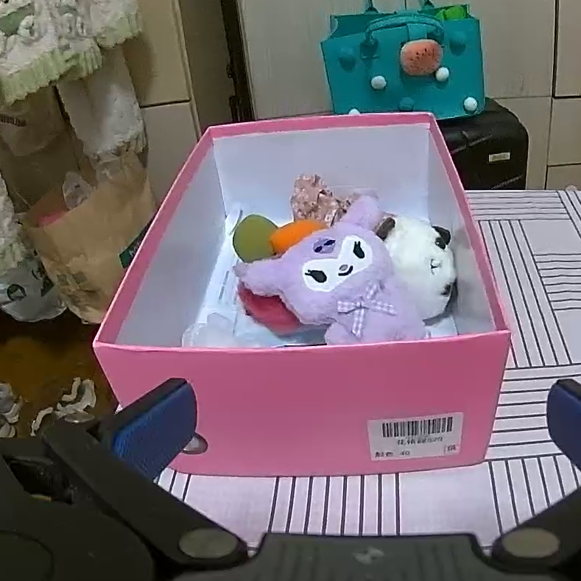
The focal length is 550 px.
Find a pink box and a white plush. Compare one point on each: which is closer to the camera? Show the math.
Pink box: at (291, 411), depth ≈ 25.7 cm
White plush: at (418, 248), depth ≈ 36.7 cm
Comparison: 25.7 < 36.7
Answer: pink box
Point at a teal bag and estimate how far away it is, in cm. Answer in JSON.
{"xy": [406, 58], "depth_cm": 90.4}
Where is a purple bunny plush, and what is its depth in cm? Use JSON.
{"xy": [336, 281], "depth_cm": 33.3}
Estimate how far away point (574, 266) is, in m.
0.45
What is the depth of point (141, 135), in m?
1.23
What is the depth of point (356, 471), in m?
0.29
